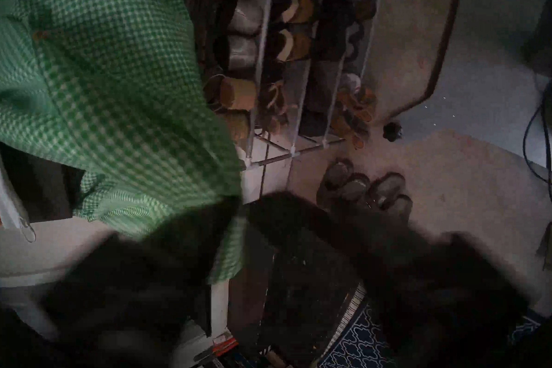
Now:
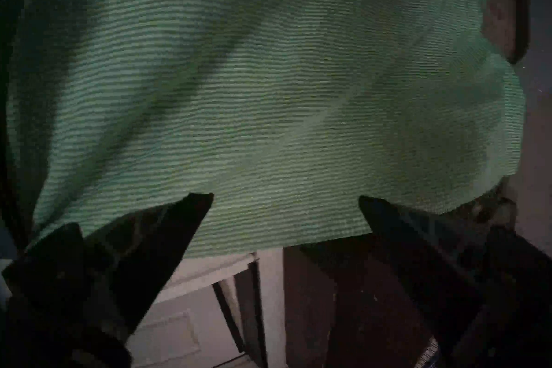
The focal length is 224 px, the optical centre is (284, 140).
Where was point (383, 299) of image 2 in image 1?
[310, 264]
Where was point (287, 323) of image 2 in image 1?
[231, 288]
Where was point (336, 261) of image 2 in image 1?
[275, 232]
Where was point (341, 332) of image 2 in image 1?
[276, 292]
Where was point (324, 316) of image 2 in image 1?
[264, 276]
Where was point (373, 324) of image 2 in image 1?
[302, 286]
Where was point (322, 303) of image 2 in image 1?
[262, 266]
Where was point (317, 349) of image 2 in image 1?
[256, 308]
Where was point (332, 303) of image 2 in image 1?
[270, 264]
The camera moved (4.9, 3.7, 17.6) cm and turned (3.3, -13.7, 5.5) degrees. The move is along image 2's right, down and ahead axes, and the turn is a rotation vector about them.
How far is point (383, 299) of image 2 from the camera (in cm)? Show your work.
In image 1: (310, 264)
Lens distortion: too large to triangulate
Estimated depth ≈ 66.0 cm
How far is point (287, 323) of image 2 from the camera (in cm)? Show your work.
In image 1: (231, 288)
Lens distortion: too large to triangulate
Estimated depth ≈ 90.8 cm
